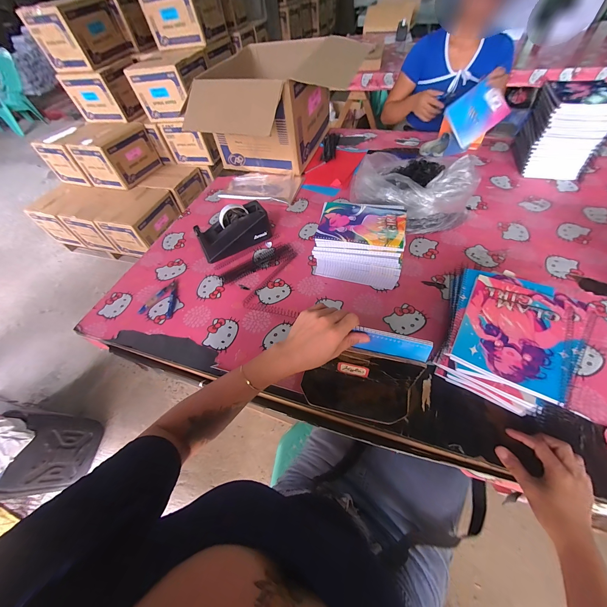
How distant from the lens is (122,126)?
2.04 metres

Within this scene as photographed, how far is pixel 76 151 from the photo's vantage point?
2.04 meters

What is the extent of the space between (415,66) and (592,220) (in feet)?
3.15

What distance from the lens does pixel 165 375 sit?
1.54 m

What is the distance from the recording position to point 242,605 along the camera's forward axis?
181mm

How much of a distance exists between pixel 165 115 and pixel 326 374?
8.351 ft

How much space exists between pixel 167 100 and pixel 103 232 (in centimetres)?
109.2

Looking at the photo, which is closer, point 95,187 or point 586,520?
point 586,520

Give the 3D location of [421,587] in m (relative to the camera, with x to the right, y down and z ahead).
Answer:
(0.181, 0.437, 0.400)

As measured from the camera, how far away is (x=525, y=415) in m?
0.43

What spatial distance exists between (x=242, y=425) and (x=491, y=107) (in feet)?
5.50

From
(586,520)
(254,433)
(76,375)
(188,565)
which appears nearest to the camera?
(188,565)

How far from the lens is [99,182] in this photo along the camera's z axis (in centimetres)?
212.9

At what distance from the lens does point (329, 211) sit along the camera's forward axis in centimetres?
66.2

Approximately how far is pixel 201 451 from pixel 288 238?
43.44 inches

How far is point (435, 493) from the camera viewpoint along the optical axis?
49.1cm

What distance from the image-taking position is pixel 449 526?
0.46 metres

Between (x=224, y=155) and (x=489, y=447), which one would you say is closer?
(x=489, y=447)

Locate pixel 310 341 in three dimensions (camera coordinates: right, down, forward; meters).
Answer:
(0.010, 0.055, 0.380)

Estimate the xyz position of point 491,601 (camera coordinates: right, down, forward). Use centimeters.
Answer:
(67.3, 106.4, 92.8)

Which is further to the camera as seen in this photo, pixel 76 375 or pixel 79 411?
pixel 76 375

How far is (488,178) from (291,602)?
45.45 inches

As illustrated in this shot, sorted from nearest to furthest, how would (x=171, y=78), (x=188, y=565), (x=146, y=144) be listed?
(x=188, y=565), (x=171, y=78), (x=146, y=144)
